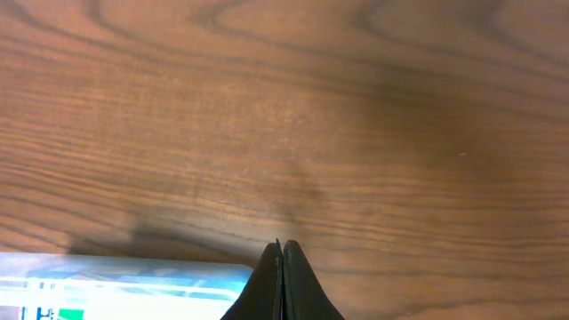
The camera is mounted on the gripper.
Point (100, 174) — depth in cm? Reply in plain English.
Answer: Around 25.0 cm.
what is distance of point (238, 132) to the camera
Report lengths in cm. Reply in plain English.
Answer: I'd say 24.3 cm.
For the log: distance between point (100, 174) and point (132, 127) in cm? Reply in plain English.
Answer: Around 5.0 cm, point to point.
Quick one: depth of point (398, 62) in cm? Reply in plain English.
Answer: It's roughly 23.6 cm from the lens.
Depth to point (132, 127), please. Report lengths in cm. Reply in plain English.
Answer: Depth: 25.1 cm.
